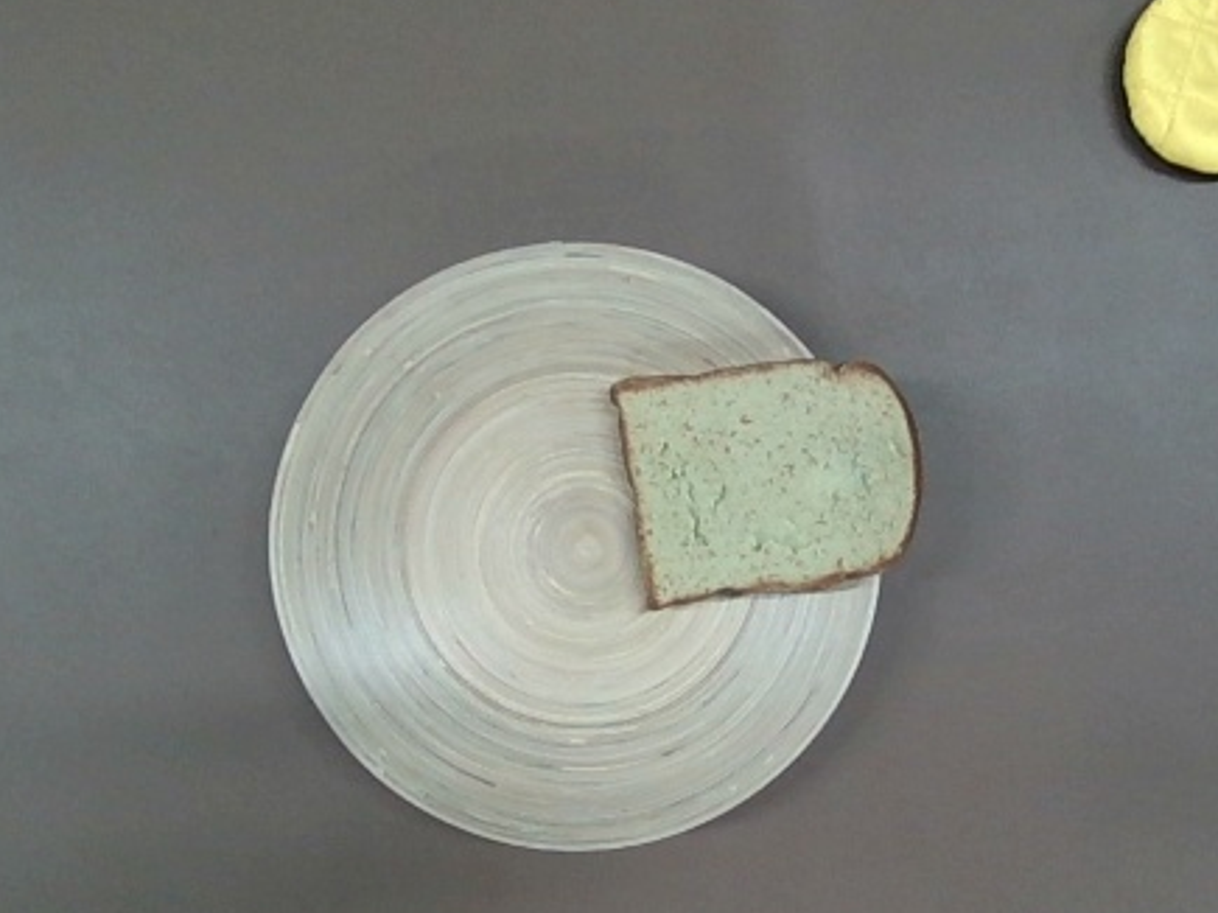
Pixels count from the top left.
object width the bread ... 14cm
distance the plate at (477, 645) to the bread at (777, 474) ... 18cm
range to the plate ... 56cm
